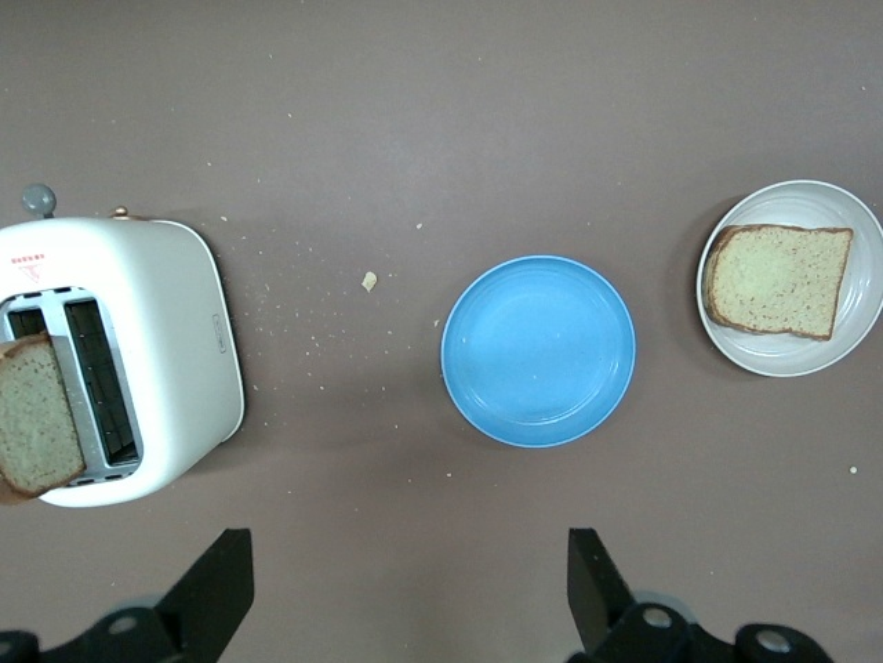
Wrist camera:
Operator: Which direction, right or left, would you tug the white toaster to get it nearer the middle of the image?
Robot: right
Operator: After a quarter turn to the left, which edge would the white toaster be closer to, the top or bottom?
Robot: bottom
